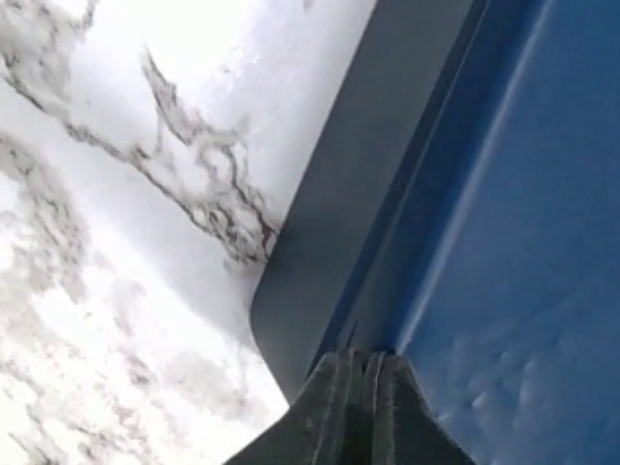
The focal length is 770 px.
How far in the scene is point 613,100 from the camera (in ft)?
0.500

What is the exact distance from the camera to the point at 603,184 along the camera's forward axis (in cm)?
15.8

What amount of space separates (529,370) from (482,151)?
5.2cm

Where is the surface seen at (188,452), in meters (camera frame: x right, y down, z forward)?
(-0.034, 0.063, 0.222)

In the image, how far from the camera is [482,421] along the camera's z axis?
0.540ft

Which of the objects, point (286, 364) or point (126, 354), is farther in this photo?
point (126, 354)

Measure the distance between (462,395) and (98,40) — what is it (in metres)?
0.116

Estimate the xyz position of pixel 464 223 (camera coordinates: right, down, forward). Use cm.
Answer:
(3.0, -0.2, 14.9)

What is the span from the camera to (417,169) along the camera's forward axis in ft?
0.514

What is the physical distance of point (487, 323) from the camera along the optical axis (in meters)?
0.158

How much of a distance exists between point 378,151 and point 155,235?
2.56 inches

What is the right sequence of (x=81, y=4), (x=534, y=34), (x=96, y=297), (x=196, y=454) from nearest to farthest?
(x=534, y=34) → (x=81, y=4) → (x=96, y=297) → (x=196, y=454)

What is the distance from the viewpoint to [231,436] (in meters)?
0.225

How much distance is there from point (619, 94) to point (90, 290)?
13.5 cm

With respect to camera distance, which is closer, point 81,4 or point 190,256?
point 81,4

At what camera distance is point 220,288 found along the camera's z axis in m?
0.211

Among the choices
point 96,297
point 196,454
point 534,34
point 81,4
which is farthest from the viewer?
point 196,454

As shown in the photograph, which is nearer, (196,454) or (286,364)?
(286,364)

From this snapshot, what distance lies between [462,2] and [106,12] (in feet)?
0.269

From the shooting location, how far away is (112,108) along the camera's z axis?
191mm

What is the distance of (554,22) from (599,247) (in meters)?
0.050

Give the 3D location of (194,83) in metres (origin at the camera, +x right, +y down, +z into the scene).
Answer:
(-0.028, -0.036, 0.194)

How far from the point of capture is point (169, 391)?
0.216 metres
